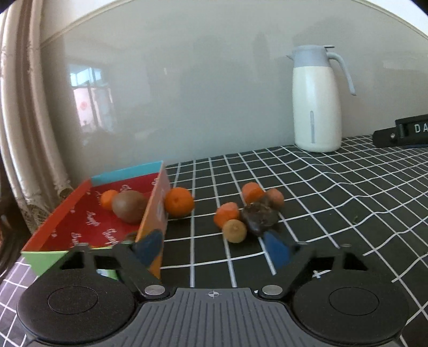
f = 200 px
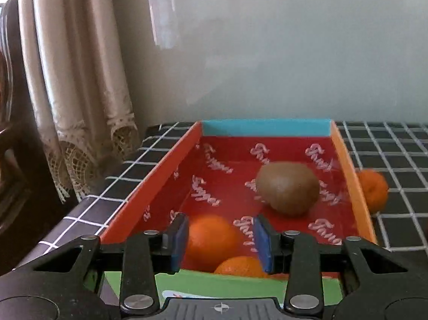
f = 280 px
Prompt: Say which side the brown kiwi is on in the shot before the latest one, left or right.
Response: left

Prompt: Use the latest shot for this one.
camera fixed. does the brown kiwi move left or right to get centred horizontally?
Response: left

